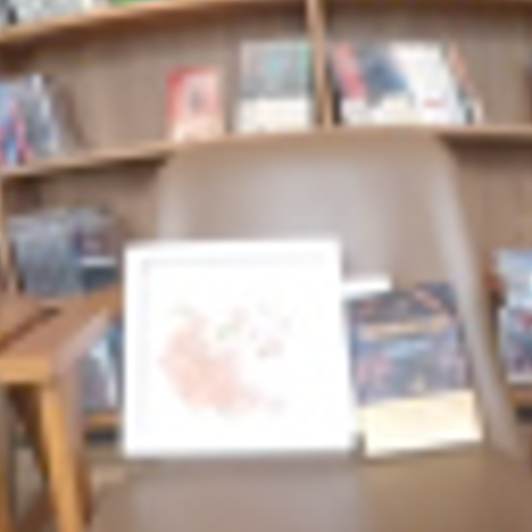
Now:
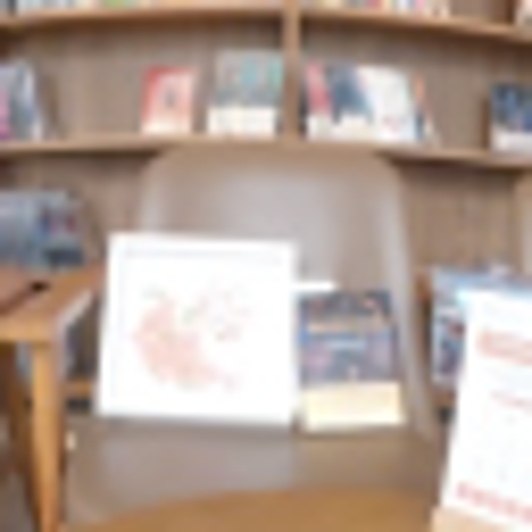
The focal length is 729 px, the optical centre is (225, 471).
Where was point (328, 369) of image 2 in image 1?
[388, 381]
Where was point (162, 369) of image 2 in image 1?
[196, 397]
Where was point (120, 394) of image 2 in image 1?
[151, 430]
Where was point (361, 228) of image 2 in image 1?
[411, 214]
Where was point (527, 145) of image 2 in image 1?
out of view
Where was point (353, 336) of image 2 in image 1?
[414, 339]
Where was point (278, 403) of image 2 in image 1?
[334, 425]
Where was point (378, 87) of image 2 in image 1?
[414, 65]
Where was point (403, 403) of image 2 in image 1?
[478, 413]
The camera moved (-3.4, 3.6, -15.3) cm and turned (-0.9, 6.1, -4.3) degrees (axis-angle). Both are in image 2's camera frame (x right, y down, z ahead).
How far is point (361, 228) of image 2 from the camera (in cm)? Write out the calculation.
In image 1: (411, 214)
Lens distortion: too large to triangulate
Depth by eye ~ 115.3 cm
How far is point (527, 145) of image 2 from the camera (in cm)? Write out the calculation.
In image 1: out of view, so can't triangulate
Depth by eye ~ 191.1 cm
